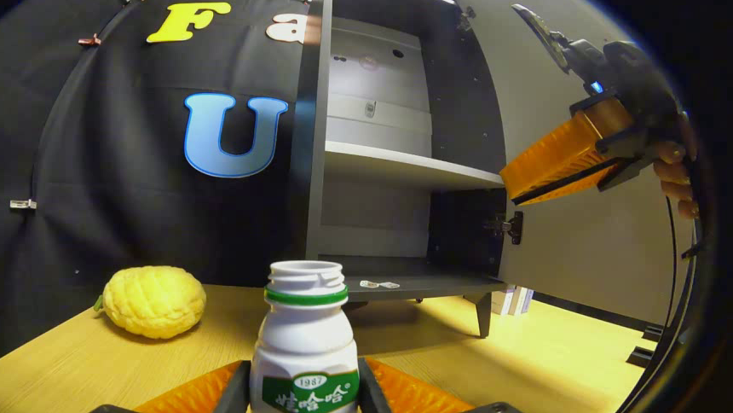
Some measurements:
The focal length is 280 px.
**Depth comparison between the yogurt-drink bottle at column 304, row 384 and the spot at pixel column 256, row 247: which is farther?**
the spot at pixel column 256, row 247

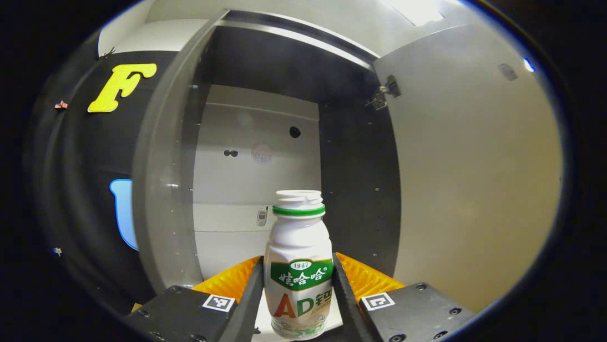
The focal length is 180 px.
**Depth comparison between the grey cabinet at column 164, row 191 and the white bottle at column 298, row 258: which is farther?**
the grey cabinet

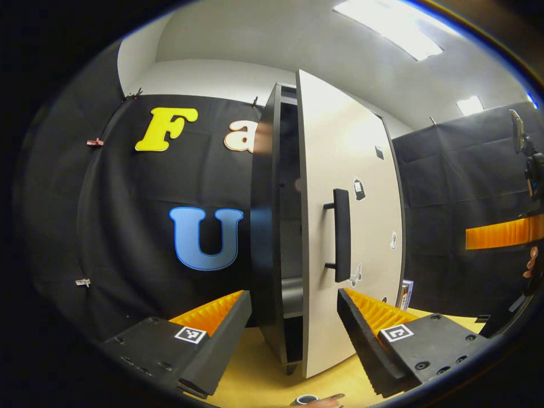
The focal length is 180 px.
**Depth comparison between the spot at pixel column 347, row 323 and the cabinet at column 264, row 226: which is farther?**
the cabinet at column 264, row 226

